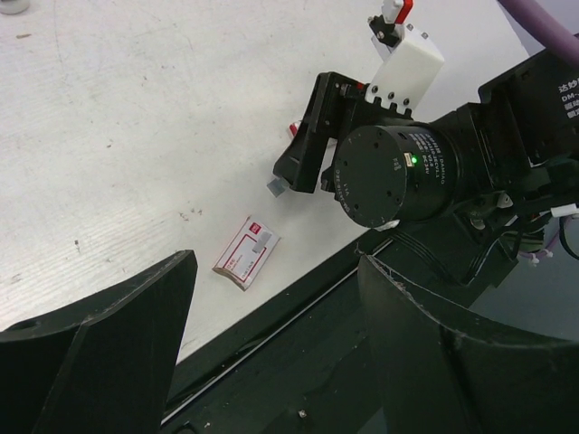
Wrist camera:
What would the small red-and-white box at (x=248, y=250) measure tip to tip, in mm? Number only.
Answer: 64
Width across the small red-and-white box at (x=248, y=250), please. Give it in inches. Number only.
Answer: 1.5
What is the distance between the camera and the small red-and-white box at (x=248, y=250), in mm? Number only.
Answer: 360
